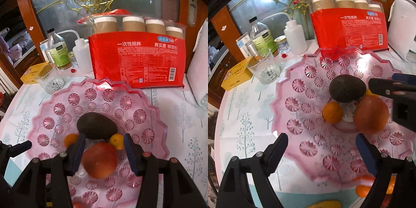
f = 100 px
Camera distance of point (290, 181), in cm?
15.4cm
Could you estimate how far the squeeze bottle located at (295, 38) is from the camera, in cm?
26.5cm
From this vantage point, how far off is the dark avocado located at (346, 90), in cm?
17.0cm
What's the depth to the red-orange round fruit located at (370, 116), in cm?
12.6cm
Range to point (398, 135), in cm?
11.6cm
